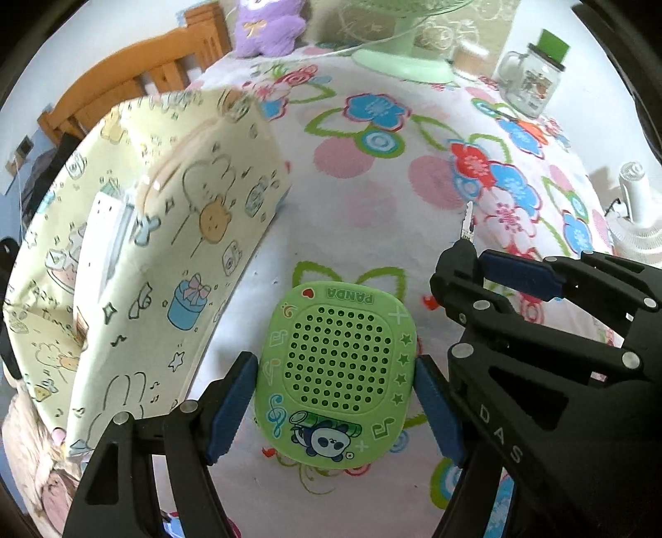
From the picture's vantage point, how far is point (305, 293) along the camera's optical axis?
4.88 inches

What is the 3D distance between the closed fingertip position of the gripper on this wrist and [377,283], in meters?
0.061

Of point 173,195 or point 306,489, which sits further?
point 306,489

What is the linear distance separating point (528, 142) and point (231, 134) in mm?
384

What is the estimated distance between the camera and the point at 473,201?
0.635 ft

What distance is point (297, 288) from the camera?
0.125 m

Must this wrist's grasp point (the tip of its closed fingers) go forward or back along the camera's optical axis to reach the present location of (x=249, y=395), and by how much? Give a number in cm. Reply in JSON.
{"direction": "back", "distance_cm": 3.0}

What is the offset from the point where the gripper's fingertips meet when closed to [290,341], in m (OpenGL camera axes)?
(-0.020, 0.010, 0.014)

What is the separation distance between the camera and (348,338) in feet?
0.383

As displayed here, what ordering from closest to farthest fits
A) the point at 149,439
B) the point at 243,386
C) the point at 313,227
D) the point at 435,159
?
the point at 149,439 < the point at 243,386 < the point at 313,227 < the point at 435,159

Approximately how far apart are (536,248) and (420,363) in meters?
0.183

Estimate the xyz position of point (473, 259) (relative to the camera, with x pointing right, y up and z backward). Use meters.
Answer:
(0.083, 0.018, -0.133)

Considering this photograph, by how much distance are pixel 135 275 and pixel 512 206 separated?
286 mm

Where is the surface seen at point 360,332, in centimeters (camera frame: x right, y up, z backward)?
(1.3, -2.0, -11.7)

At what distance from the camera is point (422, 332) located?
0.158 m

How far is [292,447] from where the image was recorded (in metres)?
0.100

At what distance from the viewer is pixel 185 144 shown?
0.080 m

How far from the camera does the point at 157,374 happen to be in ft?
0.327

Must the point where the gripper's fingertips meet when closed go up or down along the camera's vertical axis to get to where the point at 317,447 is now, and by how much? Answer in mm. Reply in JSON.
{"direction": "down", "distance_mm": 37}

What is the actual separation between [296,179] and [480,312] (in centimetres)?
17.2

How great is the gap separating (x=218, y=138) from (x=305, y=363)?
0.355 feet

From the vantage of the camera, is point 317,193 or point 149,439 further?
point 317,193

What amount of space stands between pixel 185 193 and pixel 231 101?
2.46 inches

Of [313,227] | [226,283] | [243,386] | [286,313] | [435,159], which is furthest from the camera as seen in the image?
[435,159]

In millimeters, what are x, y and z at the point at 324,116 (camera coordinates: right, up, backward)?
(-10, 184, -226)

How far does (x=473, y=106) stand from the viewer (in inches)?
10.00

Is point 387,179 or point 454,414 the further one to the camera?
point 387,179
